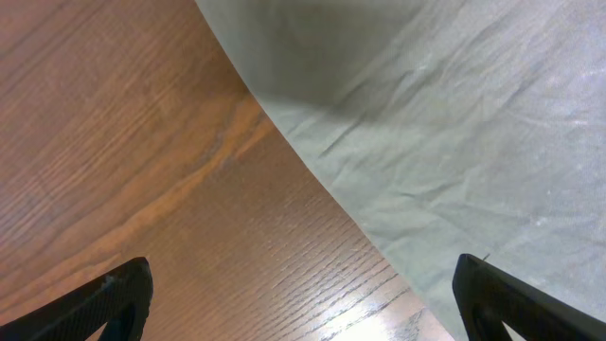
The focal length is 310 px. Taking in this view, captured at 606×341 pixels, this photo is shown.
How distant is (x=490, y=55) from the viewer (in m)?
0.197

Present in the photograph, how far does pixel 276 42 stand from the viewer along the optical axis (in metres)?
0.241

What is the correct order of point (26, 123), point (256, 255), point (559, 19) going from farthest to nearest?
point (26, 123) → point (256, 255) → point (559, 19)

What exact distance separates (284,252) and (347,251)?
0.164 feet

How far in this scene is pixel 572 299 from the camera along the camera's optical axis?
0.672 ft

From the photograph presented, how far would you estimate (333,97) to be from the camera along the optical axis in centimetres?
22.8

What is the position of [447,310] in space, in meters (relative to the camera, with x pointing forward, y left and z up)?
(0.222, -0.107, -0.103)

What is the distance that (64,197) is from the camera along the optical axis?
0.937 ft

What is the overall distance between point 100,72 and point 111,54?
19mm

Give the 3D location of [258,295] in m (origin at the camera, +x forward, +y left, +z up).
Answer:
(0.253, 0.035, -0.104)

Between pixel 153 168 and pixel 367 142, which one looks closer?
pixel 367 142

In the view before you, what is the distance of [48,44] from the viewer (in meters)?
0.286

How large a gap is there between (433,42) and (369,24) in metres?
0.043

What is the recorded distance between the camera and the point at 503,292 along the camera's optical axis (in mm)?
74

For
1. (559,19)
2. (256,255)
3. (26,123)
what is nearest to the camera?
(559,19)

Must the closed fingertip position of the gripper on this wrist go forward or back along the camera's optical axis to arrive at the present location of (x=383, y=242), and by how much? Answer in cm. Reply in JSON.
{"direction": "forward", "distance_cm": 13.7}

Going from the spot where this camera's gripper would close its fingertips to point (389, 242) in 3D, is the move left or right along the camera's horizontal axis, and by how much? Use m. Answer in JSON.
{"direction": "right", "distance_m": 0.067}

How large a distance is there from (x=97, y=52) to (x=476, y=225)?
347 mm

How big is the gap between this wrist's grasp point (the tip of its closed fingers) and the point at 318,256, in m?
0.153

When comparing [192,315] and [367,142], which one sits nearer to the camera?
[367,142]

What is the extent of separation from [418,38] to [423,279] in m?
0.170

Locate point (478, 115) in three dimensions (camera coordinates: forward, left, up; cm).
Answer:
(20.6, -12.1, 3.7)

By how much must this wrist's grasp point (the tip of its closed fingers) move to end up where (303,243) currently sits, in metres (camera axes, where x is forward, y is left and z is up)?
(0.150, -0.003, -0.025)

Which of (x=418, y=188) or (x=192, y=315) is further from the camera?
(x=192, y=315)

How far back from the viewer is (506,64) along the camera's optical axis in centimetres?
19.8

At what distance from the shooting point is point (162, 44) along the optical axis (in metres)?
0.265
